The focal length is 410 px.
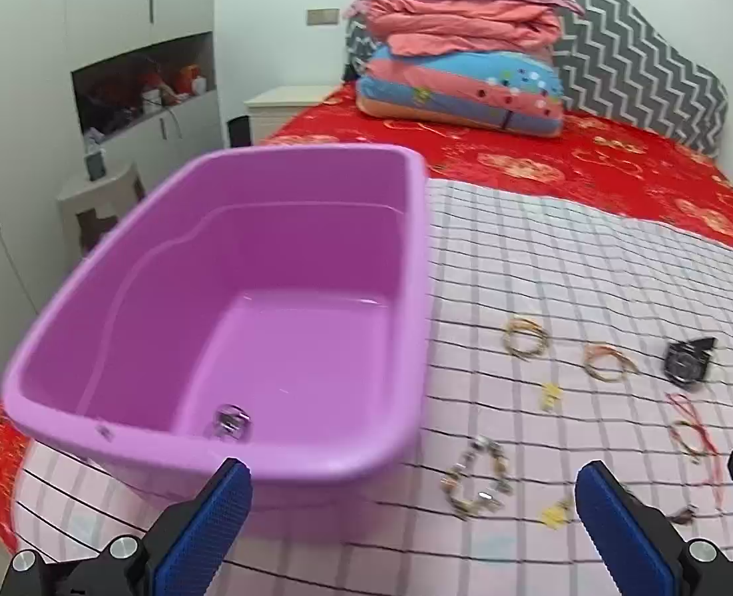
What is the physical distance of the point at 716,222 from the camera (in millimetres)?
828

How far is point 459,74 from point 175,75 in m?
1.810

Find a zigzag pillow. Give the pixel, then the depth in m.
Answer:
(634, 70), 1.332 m

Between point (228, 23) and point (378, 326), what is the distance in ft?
7.505

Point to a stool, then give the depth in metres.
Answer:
(102, 203), 1.136 metres

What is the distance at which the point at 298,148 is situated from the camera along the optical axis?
0.416 m

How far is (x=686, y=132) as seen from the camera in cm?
139.4

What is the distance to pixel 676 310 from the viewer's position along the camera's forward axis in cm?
50.5

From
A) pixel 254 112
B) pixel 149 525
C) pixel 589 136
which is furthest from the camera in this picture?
pixel 254 112

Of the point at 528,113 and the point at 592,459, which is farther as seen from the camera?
the point at 528,113

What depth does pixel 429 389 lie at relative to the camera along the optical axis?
39.6 cm

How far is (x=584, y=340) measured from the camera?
1.487 ft

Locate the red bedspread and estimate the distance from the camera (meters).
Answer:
[614,170], 1.019 meters

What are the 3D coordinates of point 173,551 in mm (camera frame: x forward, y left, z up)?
(67, 43, -51)

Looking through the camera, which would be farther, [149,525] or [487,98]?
[487,98]

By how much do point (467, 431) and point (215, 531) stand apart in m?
0.313

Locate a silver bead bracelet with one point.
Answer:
(478, 479)

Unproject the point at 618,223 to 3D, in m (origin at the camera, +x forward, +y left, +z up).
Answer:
(0.726, -0.516, 0.172)

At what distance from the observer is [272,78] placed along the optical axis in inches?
80.85

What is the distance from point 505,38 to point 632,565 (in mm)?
1290

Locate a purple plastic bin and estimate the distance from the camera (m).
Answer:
(82, 329), 0.246 m

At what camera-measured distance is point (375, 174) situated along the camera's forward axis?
418mm
